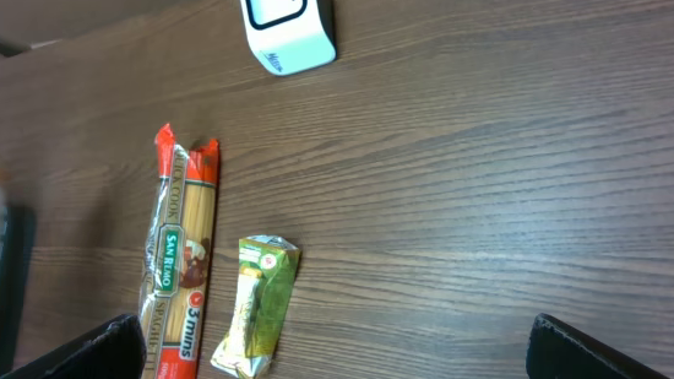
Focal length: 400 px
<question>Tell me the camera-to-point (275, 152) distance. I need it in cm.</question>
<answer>about 46.8 centimetres</answer>
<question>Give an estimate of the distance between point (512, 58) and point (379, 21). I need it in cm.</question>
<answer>about 15.3 centimetres</answer>
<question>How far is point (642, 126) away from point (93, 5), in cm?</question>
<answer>about 78.5 centimetres</answer>
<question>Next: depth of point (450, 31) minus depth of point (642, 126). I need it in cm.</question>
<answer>about 8.8 centimetres</answer>
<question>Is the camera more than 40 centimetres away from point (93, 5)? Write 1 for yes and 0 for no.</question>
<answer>1</answer>
